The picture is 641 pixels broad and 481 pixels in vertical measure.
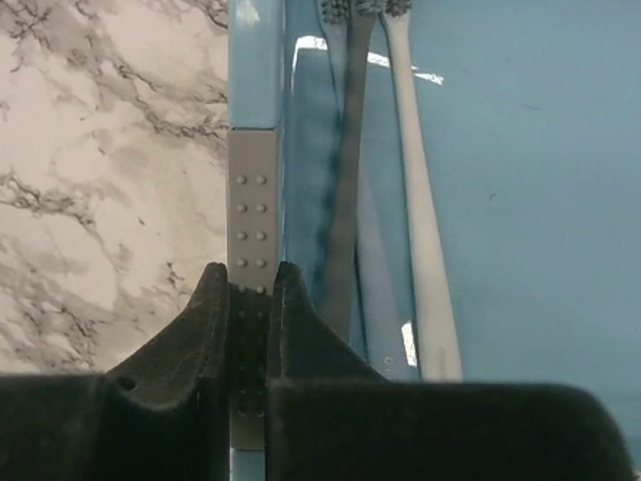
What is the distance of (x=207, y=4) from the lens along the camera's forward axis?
0.322 meters

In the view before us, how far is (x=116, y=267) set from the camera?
14.25 inches

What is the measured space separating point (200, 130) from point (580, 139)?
0.208m

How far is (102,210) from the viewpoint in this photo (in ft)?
1.181

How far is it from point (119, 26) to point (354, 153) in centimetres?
21.9

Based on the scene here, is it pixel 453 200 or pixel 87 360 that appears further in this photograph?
pixel 87 360

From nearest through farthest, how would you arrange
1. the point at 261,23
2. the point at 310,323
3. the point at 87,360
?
the point at 310,323
the point at 261,23
the point at 87,360

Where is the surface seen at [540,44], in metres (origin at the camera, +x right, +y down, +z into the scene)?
(0.084, -0.075, 0.216)

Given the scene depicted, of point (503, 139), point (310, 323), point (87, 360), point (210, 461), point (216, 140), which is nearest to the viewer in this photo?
point (210, 461)

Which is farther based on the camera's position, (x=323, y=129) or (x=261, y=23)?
(x=323, y=129)

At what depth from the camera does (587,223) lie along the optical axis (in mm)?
234

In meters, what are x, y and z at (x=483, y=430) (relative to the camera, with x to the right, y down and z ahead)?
(0.009, 0.011, 0.034)

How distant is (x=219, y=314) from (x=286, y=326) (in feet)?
0.047

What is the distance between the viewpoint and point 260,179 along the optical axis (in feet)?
0.422

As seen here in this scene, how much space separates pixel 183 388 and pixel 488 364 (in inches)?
7.27

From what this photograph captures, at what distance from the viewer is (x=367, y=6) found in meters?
0.202

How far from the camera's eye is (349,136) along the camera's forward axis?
20.7 centimetres

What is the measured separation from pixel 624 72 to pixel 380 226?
0.113 metres

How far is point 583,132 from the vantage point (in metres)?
0.226

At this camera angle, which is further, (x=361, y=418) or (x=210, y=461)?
(x=210, y=461)

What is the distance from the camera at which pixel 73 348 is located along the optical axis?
38.0 centimetres

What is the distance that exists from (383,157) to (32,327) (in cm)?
30.3

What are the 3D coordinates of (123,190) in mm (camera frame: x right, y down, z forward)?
(-128, -32, 353)
